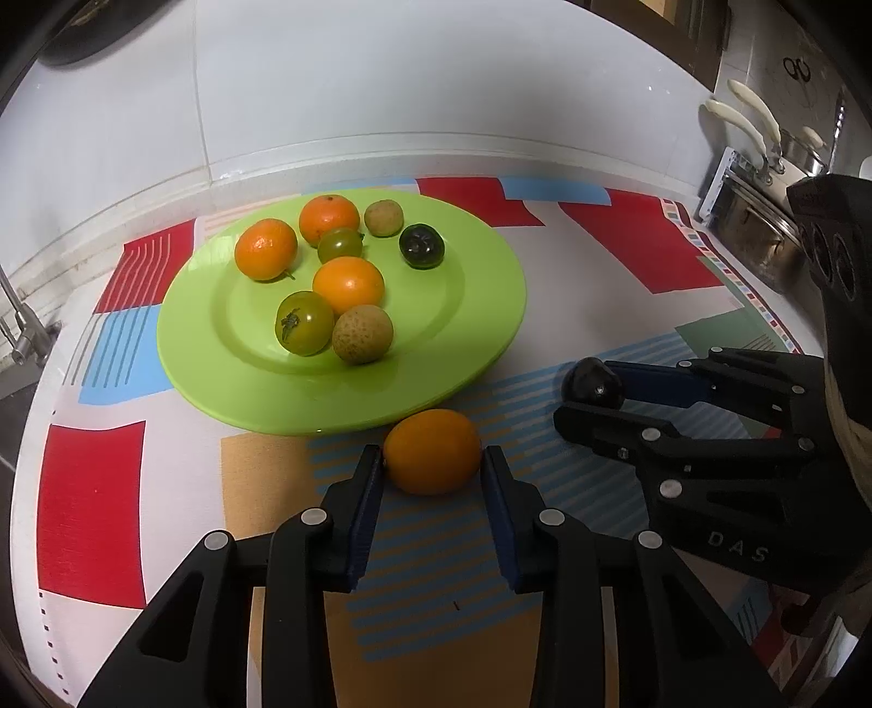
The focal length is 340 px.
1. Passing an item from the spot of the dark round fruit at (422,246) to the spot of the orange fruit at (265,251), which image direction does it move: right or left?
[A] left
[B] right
A
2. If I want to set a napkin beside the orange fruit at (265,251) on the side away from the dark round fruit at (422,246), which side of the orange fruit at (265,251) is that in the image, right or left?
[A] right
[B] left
B
